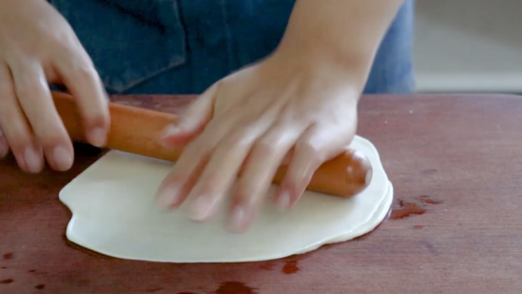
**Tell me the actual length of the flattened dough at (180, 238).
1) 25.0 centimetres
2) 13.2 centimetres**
1

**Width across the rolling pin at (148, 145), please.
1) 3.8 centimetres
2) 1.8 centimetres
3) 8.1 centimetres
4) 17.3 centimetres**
1

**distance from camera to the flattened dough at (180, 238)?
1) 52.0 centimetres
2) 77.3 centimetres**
1

